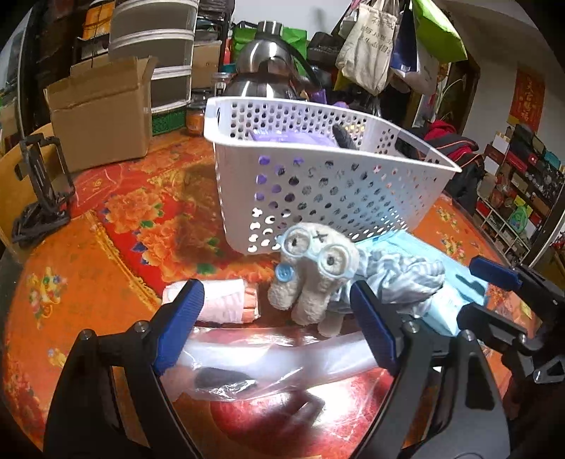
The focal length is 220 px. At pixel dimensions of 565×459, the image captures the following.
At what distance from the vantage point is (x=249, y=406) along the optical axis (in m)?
0.112

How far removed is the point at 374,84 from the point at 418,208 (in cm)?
74.2

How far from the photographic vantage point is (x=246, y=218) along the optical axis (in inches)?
6.77

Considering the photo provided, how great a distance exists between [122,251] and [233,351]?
0.545 ft

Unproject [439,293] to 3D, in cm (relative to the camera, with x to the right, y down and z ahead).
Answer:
(13.2, 5.7, 13.2)

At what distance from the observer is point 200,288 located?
0.109 metres

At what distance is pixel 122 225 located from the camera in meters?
0.221

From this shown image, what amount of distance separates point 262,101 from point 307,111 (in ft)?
0.247

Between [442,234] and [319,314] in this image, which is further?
[442,234]

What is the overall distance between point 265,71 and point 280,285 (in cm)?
39.1

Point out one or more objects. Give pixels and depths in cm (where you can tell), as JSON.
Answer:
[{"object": "purple pack", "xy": [283, 136], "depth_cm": 27.0}, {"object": "light blue pack", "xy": [445, 304], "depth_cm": 12.6}, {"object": "white perforated basket", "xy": [318, 198], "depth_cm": 17.0}, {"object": "striped blue cloth", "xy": [399, 279], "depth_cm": 11.8}, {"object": "cardboard box", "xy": [99, 109]}, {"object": "pink-white roll", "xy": [226, 300], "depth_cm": 14.6}]

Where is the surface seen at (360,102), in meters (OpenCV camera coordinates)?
(0.397, -0.578, 0.863)

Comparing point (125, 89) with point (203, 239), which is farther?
point (125, 89)

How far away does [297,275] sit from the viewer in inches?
5.23

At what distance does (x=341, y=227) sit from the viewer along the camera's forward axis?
20.9cm

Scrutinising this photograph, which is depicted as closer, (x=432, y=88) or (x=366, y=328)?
(x=366, y=328)

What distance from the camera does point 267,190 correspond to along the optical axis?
0.504ft

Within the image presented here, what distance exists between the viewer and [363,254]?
0.133 meters
